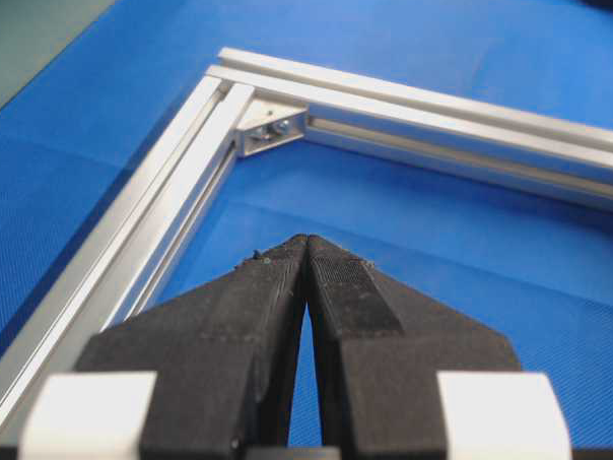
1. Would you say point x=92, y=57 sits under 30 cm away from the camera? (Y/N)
N.
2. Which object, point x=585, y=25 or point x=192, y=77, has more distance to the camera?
point x=585, y=25
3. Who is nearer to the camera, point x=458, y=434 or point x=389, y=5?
point x=458, y=434
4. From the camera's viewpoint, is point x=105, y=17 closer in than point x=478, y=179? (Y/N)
N.
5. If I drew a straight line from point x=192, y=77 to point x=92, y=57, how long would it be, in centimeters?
6.4
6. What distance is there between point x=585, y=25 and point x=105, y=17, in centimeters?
32.7
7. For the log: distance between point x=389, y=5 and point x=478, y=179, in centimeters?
18.0
